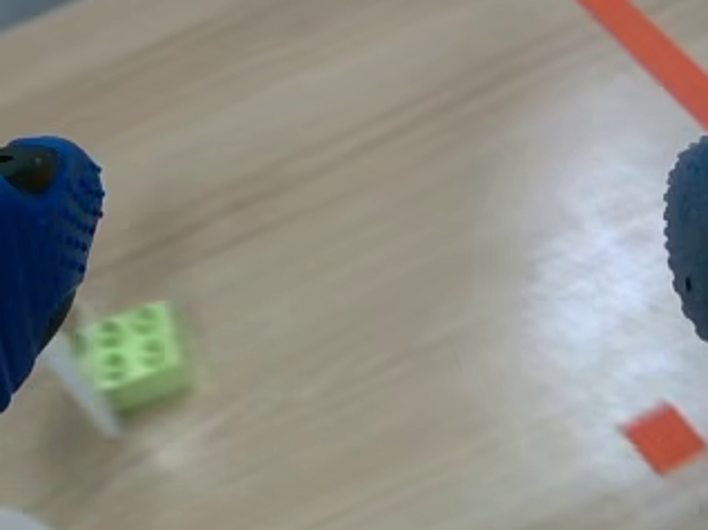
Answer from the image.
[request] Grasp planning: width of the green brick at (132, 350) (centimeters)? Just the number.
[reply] 3.8
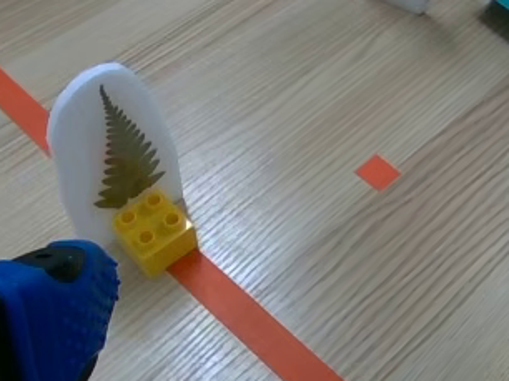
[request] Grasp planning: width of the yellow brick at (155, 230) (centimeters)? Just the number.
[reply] 3.4
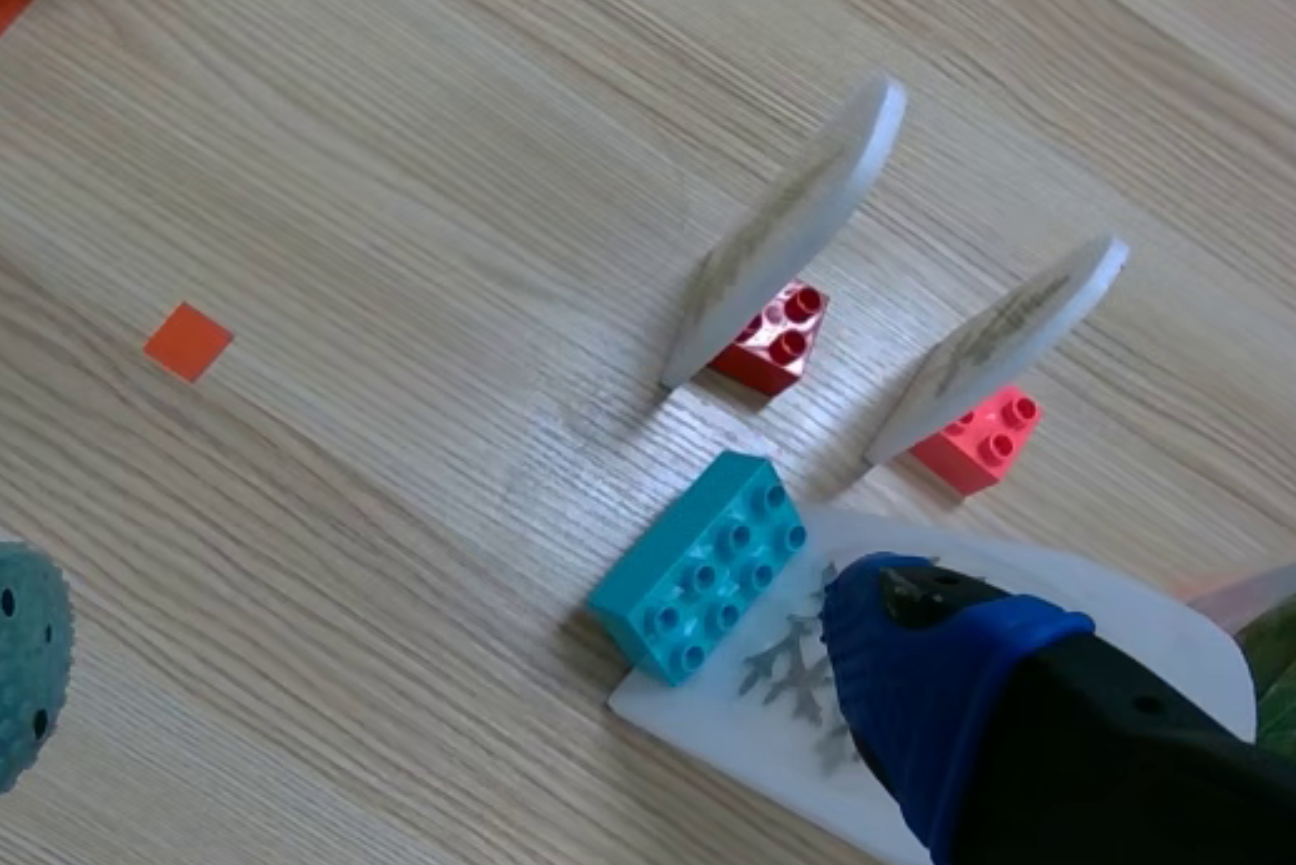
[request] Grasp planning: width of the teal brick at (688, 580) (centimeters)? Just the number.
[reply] 3.6
